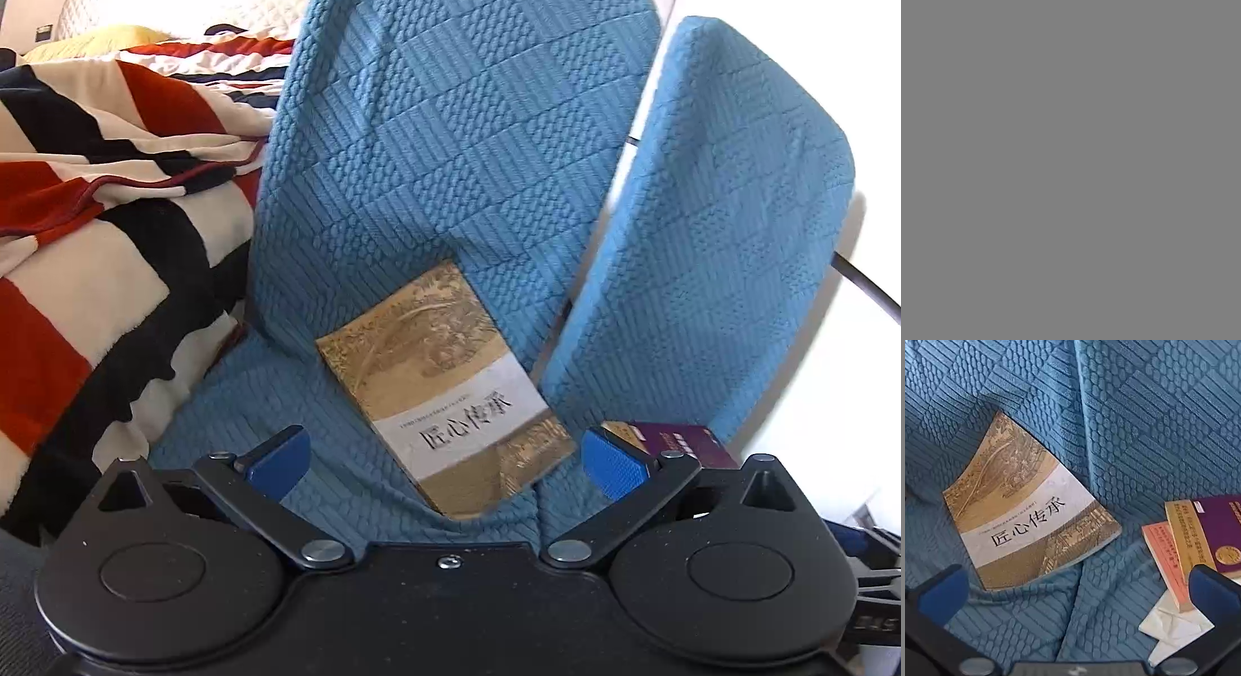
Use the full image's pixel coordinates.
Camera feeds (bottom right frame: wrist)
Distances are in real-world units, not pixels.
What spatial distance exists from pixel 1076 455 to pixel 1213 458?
181 mm

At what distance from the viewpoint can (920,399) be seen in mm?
481

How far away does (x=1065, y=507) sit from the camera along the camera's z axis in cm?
46.5

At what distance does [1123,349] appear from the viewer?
35.5 centimetres

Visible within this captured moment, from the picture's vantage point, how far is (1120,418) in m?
0.398

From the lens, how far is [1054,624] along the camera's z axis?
34.8 cm

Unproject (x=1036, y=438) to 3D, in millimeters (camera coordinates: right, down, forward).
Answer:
(-52, -99, 484)

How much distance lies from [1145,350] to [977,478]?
321mm

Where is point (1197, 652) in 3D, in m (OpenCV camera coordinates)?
(0.025, 0.029, 0.062)

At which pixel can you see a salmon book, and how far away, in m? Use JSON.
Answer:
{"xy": [1166, 556], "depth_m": 0.380}

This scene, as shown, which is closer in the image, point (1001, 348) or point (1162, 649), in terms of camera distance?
point (1162, 649)

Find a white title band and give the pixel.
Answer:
[1026,518]

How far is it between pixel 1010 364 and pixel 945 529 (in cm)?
25.6

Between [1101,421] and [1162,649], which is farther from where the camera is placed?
[1101,421]

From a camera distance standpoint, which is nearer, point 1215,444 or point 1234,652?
point 1234,652

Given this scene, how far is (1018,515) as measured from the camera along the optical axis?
1.577ft

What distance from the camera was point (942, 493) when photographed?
21.62 inches

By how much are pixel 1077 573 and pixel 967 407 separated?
0.284 metres

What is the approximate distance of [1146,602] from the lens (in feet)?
1.151
